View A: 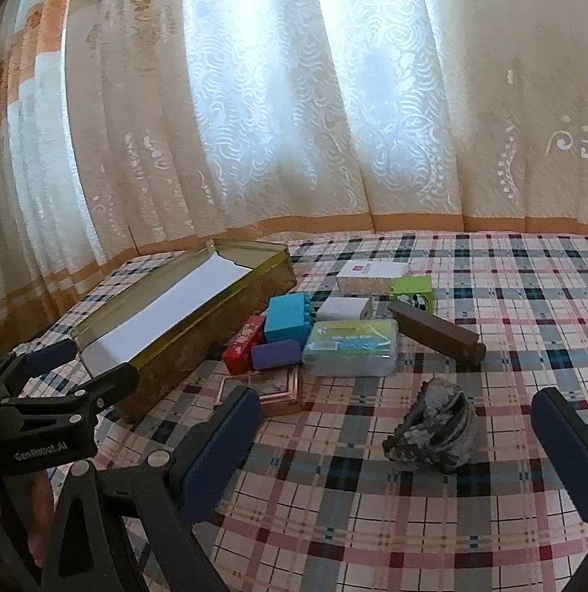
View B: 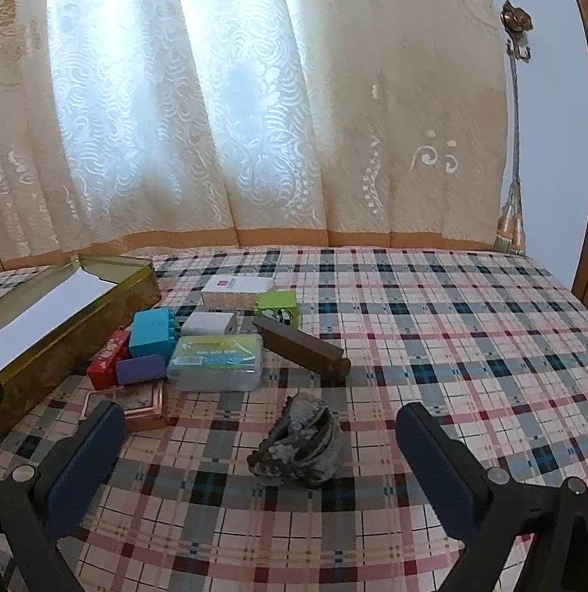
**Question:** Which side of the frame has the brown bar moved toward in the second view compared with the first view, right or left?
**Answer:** left

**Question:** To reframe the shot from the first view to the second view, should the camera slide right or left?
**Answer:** right

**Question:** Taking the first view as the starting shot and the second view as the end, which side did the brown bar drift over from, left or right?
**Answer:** right

